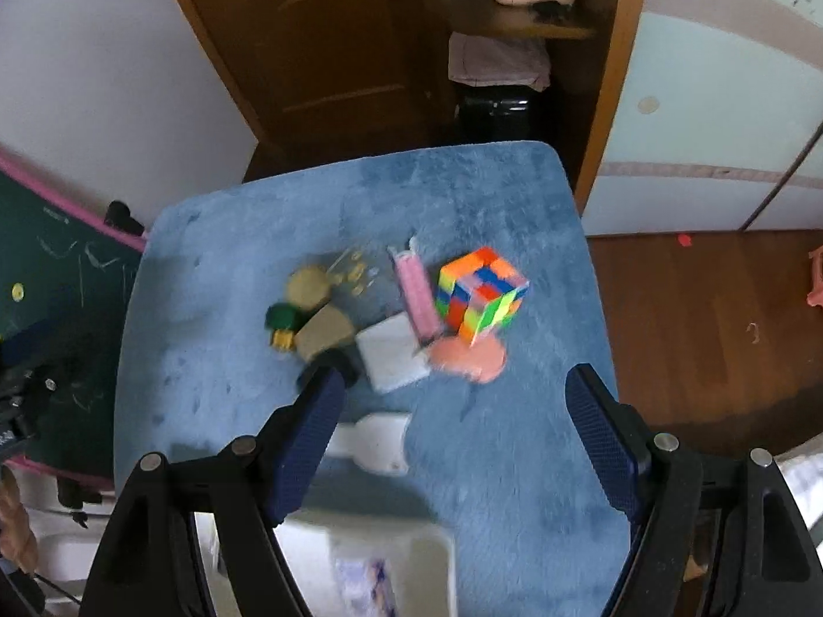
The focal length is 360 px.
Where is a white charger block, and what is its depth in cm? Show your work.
Pixel: (391, 353)
Opposite edges: (379, 322), (406, 385)
Size in the image = √((406 - 379)² + (385 - 322)²) = 69 px
True size ≈ 6.3 cm
Distance from the camera = focal length · true size / size in the image = 360 · 6.3 / 69 = 32.9 cm
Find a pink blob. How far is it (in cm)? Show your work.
Pixel: (470, 356)
Opposite edges: (427, 361), (506, 358)
Size in the image = √((506 - 427)² + (361 - 358)²) = 79 px
True size ≈ 7.0 cm
Distance from the camera = focal length · true size / size in the image = 360 · 7.0 / 79 = 31.9 cm
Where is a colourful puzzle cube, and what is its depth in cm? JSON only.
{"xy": [481, 295], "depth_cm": 28.5}
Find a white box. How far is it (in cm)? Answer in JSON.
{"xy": [369, 563], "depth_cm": 22.4}
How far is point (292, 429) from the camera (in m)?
0.079
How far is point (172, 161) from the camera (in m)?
0.884
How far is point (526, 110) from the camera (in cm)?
91.6
